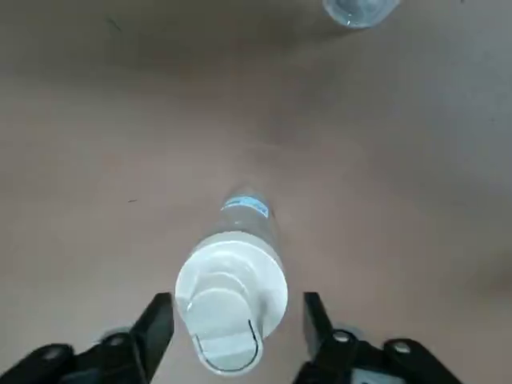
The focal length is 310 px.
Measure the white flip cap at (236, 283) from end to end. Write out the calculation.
Real size ≈ 6.3 cm
Opposite edges: (198, 355), (260, 239)
Size in the image = √((260 - 198)² + (355 - 239)²) = 132 px
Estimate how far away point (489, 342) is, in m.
0.404
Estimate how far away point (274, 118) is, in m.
0.367
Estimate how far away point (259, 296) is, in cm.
15.7
